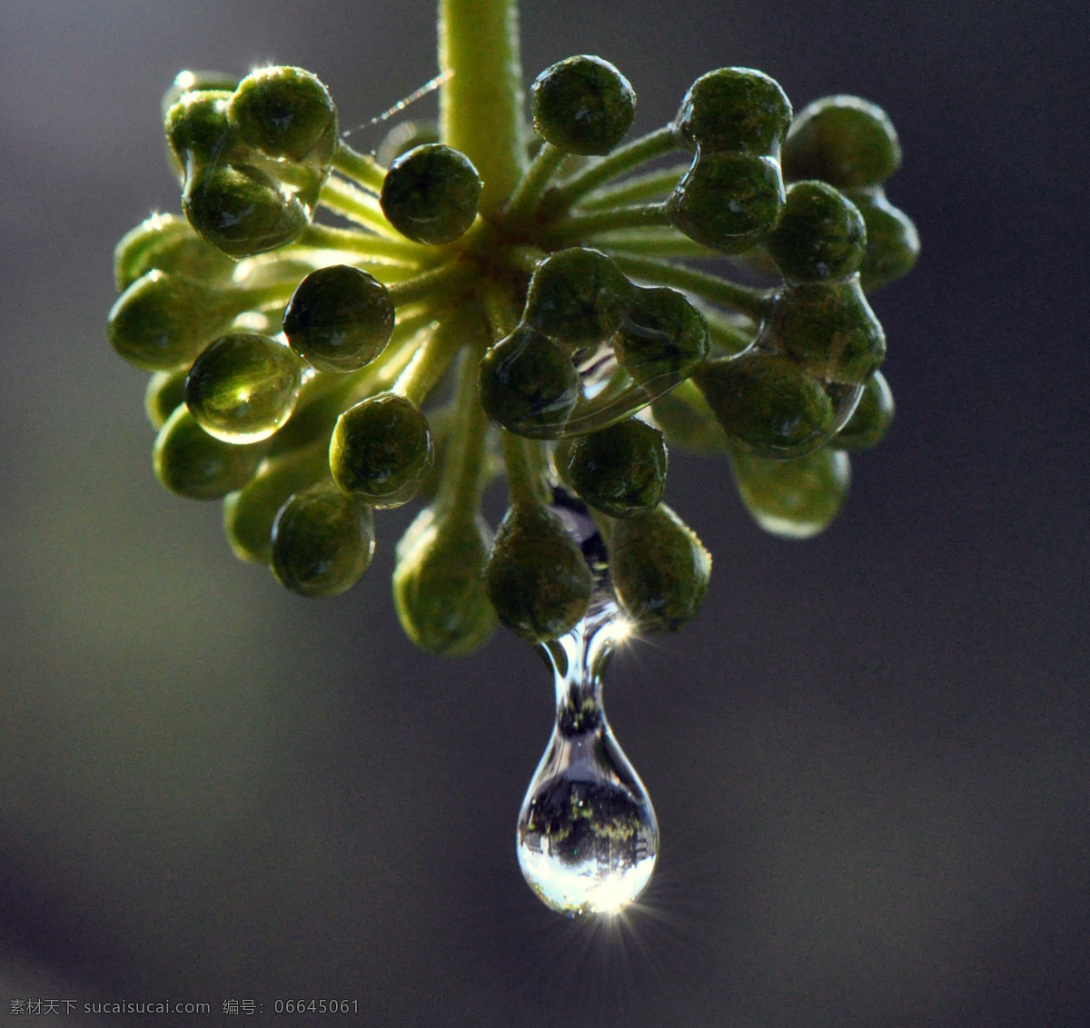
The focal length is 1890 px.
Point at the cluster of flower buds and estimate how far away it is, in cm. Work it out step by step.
Pixel: (511, 333)
Endpoints: (130, 360), (871, 311)
Size in pixels = sqrt((871 - 130)^2 + (360 - 311)^2) = 743 px
Physical size ≈ 2.5 cm
Distance = focal length * physical size / size in pixels = 1890 * 2.5 / 743 = 6.4 cm
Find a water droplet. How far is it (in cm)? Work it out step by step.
Pixel: (585, 767)
Endpoints: (576, 499), (585, 912)
Size in pixels = sqrt((585 - 576)^2 + (912 - 499)^2) = 413 px
Physical size ≈ 1.5 cm
Distance = focal length * physical size / size in pixels = 1890 * 1.5 / 413 = 6.9 cm
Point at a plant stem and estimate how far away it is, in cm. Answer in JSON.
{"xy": [698, 283], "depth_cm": 6.5}
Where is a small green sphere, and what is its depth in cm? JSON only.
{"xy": [445, 581], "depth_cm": 7.2}
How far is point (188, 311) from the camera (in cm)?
6.8
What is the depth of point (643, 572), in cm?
6.6
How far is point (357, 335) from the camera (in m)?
0.061
